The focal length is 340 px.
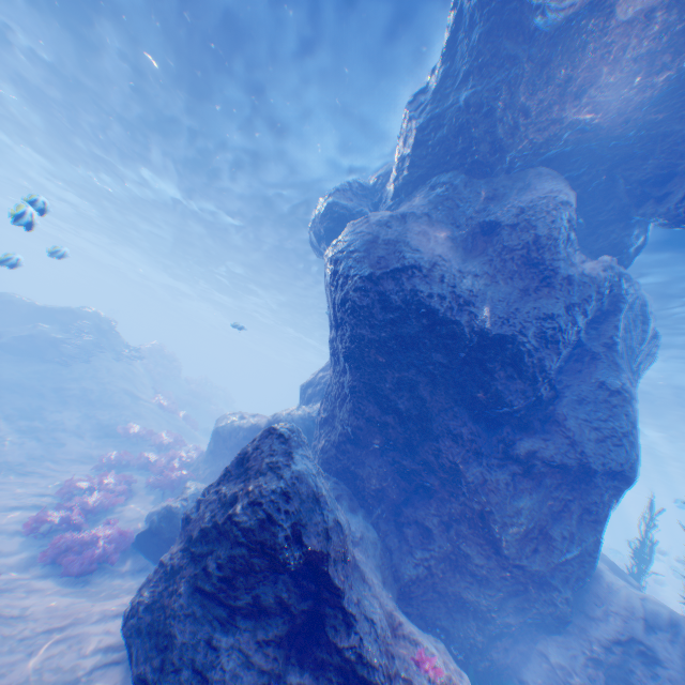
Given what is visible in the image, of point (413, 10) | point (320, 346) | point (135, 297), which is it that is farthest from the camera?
point (135, 297)

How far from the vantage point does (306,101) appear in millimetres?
10828

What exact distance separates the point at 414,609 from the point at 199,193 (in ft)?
68.2

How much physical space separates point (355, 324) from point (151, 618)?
547 centimetres

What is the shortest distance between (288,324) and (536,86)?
124 ft

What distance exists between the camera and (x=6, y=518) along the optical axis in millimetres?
9180

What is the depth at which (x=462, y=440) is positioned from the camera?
6.72m

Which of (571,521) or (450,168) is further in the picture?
(450,168)

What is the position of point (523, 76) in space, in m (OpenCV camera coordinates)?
(3.24, -4.75, 6.12)

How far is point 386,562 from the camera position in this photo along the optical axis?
23.0 ft

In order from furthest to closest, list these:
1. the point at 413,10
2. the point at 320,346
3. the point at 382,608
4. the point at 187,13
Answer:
the point at 320,346
the point at 187,13
the point at 413,10
the point at 382,608

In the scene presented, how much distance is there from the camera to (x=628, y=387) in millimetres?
7086

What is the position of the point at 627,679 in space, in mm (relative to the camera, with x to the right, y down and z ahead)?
(5150, 6077, 6184)

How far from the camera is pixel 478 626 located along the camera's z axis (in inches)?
268

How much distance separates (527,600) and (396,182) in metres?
9.65

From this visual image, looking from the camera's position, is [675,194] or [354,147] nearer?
[675,194]

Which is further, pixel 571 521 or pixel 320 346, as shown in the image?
pixel 320 346

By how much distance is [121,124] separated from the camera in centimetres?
1591

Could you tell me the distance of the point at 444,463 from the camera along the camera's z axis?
679 centimetres

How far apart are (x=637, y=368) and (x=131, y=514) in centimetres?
1502

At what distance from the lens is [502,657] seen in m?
6.80

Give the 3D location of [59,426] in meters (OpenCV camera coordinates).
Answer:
(-12.55, 3.73, 15.19)

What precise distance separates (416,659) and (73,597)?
21.5 feet
